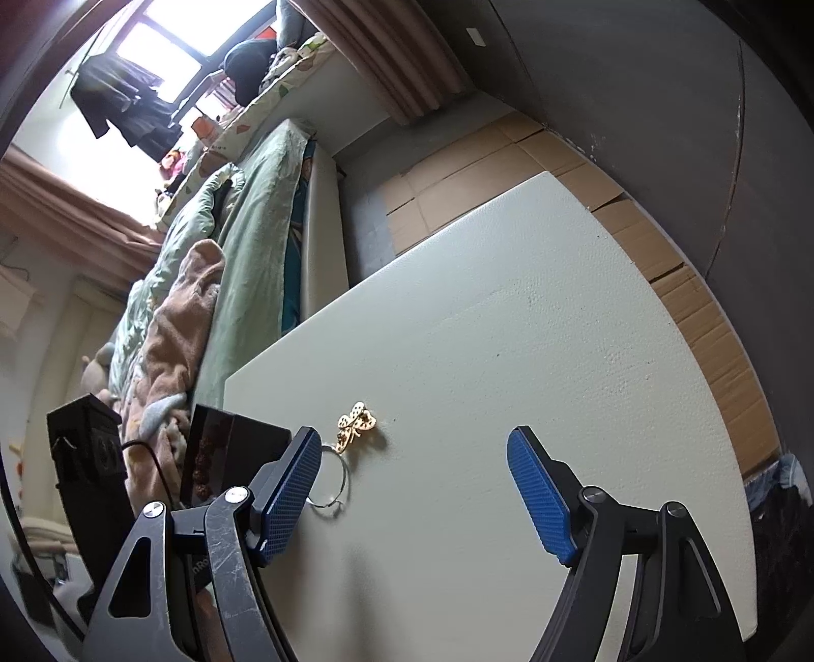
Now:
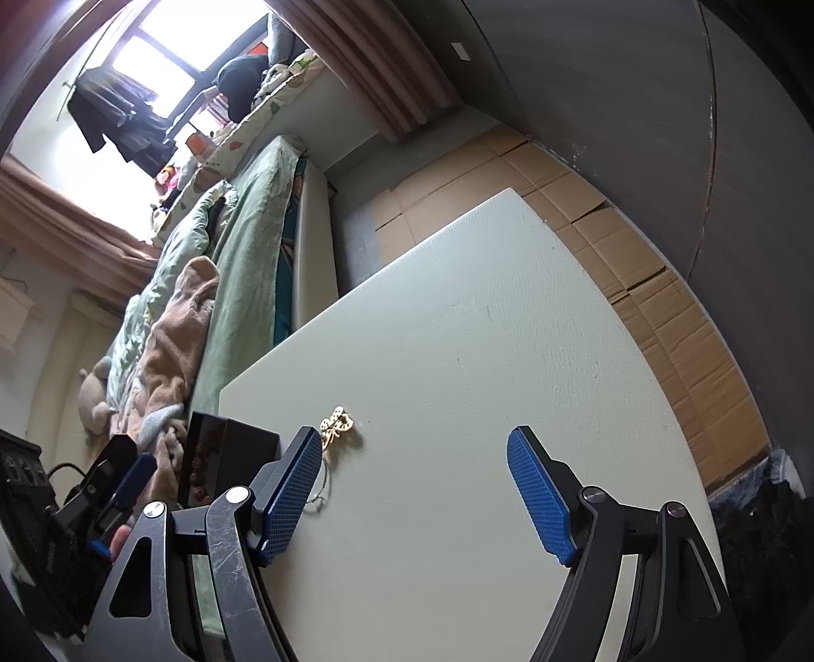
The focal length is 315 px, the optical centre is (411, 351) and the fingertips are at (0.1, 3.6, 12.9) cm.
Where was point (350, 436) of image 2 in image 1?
[372, 435]
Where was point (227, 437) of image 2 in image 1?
[233, 432]
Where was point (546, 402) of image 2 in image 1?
[593, 400]
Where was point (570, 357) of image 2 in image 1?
[617, 352]
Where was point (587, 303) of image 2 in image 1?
[633, 294]
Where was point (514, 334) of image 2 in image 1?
[555, 326]
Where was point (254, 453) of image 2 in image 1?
[262, 451]
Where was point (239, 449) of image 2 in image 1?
[245, 446]
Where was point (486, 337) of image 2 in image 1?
[524, 329]
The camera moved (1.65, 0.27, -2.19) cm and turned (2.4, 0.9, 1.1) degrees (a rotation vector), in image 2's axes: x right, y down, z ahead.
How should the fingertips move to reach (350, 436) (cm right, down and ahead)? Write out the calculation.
Match in image 1: (372, 435)
Lens distortion: too large to triangulate
Estimated depth ≈ 23.4 cm
Right of the camera ≈ -4.7 cm
Down from the camera ≈ 6.6 cm
From the fingertips = (right, down, depth) - fingertips = (-4.7, 6.6, 23.4) - (0.1, 3.6, 12.9) = (-4.8, 3.0, 10.5) cm
Between the fingers? no
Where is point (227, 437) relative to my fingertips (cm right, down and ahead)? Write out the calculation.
Match in image 1: (233, 432)
Lens distortion: too large to triangulate
Estimated depth ≈ 23.2 cm
Right of the camera ≈ -16.1 cm
Down from the camera ≈ 7.5 cm
From the fingertips = (right, down, depth) - fingertips = (-16.1, 7.5, 23.2) - (0.1, 3.6, 12.9) = (-16.2, 3.9, 10.3) cm
Between the fingers? no
